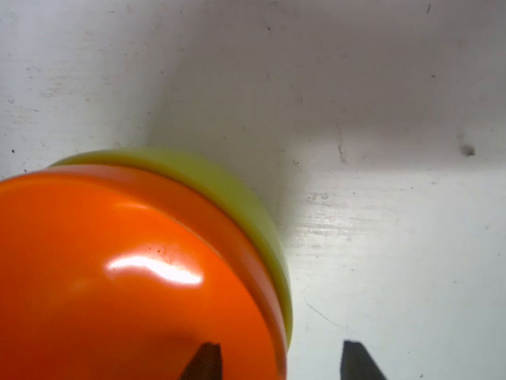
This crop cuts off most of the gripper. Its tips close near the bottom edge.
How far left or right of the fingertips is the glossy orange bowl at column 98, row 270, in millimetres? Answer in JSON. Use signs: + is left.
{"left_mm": 79}

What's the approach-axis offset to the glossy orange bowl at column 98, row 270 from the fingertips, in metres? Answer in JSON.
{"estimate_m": 0.039}

